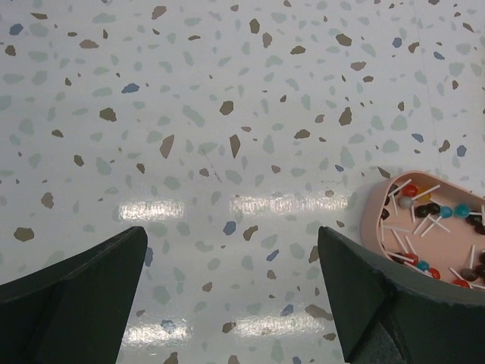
Left or right of the gripper: the pink tray at (445, 249)? -> right
How far does the arm still need to advance before the fingertips are even with the pink tray at (445, 249)? -> 8.0 centimeters
